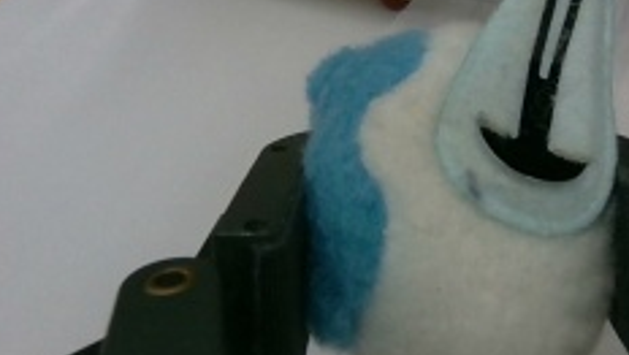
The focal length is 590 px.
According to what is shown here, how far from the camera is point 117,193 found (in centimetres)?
25.3

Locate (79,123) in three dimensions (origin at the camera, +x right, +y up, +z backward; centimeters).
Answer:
(-10.3, 2.5, -27.9)

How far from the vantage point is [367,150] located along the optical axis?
0.082 m

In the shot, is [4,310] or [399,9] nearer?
[4,310]

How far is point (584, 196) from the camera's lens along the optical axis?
8.0 centimetres

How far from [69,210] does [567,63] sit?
0.714ft

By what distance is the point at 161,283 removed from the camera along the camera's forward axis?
2.86 inches

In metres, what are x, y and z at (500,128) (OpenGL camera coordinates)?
(0.027, 0.007, -0.082)

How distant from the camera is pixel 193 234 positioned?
0.775 feet

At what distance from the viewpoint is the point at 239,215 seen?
0.079m

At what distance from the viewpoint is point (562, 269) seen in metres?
0.078

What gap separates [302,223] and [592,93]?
0.153 feet

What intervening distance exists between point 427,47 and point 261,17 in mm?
218

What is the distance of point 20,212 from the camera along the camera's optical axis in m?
0.256

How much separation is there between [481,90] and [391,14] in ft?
0.677

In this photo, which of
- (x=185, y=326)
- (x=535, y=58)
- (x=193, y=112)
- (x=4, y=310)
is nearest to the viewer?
(x=185, y=326)

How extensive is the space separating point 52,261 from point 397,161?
0.641 feet

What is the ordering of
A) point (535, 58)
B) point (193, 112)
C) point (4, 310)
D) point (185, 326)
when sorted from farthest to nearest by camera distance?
point (193, 112) > point (4, 310) > point (535, 58) > point (185, 326)

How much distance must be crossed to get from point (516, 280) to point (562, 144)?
21 millimetres

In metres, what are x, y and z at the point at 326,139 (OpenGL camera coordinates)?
(0.002, 0.006, -0.087)

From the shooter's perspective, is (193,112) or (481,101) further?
(193,112)

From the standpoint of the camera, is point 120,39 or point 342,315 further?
point 120,39

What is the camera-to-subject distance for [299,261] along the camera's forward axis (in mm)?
81
